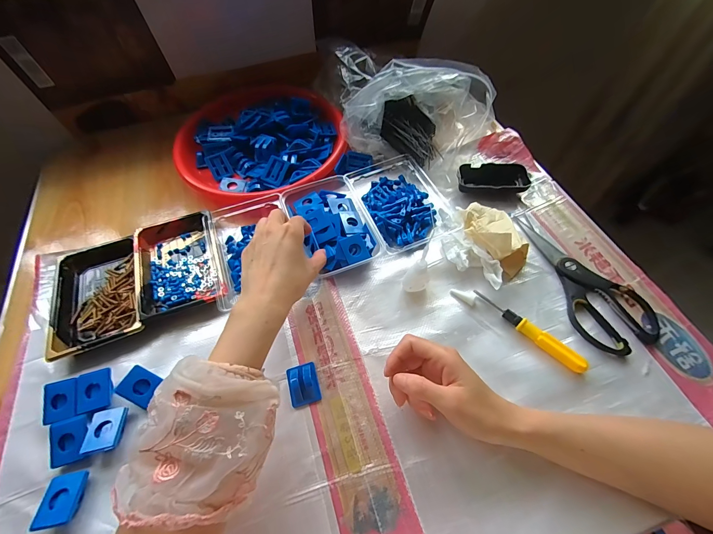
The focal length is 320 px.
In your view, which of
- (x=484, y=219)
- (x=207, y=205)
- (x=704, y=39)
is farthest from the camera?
(x=704, y=39)

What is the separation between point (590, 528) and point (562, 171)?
1.541 metres

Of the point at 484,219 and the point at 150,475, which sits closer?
the point at 150,475

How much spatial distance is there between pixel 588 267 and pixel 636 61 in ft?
3.312

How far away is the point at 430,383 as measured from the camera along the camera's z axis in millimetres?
296

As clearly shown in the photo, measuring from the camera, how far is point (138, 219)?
1.701ft

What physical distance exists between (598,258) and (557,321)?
129mm

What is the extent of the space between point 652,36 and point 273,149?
45.90 inches

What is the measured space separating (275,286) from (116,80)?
2.017ft

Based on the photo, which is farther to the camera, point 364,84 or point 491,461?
point 364,84

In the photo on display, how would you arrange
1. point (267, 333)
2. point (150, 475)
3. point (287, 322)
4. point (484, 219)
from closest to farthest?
1. point (150, 475)
2. point (267, 333)
3. point (287, 322)
4. point (484, 219)

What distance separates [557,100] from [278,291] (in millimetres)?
1489

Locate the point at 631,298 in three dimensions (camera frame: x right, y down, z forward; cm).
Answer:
(36.1, 4.1, 41.4)

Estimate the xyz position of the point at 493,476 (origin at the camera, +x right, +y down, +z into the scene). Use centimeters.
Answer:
(13.7, 21.0, 31.6)

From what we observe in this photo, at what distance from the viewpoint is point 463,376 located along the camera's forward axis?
0.995 feet

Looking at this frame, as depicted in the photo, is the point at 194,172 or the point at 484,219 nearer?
the point at 484,219

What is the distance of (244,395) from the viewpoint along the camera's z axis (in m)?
0.255

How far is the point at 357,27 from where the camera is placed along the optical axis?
0.638 meters

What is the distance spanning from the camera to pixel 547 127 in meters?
1.385

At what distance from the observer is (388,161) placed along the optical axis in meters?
0.547

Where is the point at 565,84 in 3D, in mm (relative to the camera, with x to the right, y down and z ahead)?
(804, -702, 1215)

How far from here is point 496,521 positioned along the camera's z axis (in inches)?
11.77

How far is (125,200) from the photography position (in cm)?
54.4
